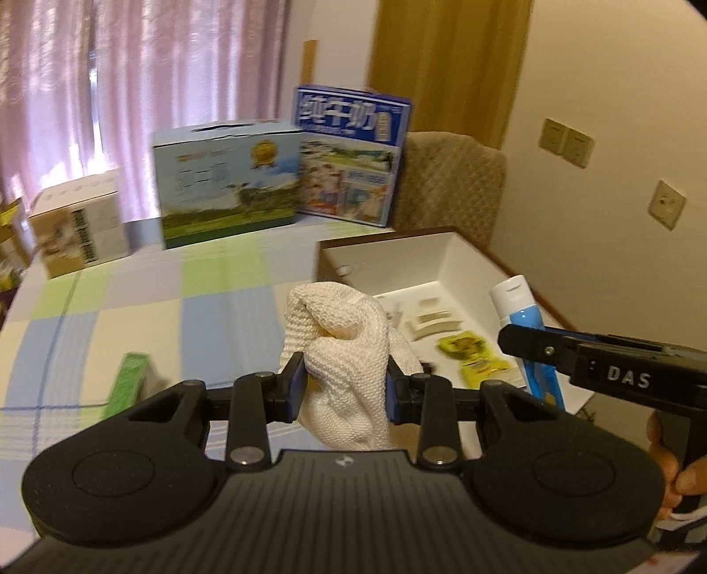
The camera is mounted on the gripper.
Is the distance from the camera to the open white-lined box at (x=464, y=261) smaller than the distance from the camera to the checked tablecloth at (x=133, y=309)? Format: JSON
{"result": false}
What's the camera depth reading for the surface at (x=599, y=435)? Answer in centimeters. Format: JSON
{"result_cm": 5.4}
The yellow packet at (x=466, y=347) to the open white-lined box at (x=464, y=261), how far? Answer in centimeters. Format: JSON
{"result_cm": 14.4}
How far is the surface at (x=237, y=37) from me, looking through this camera? Answer in centimeters. Format: JSON
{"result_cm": 102.2}
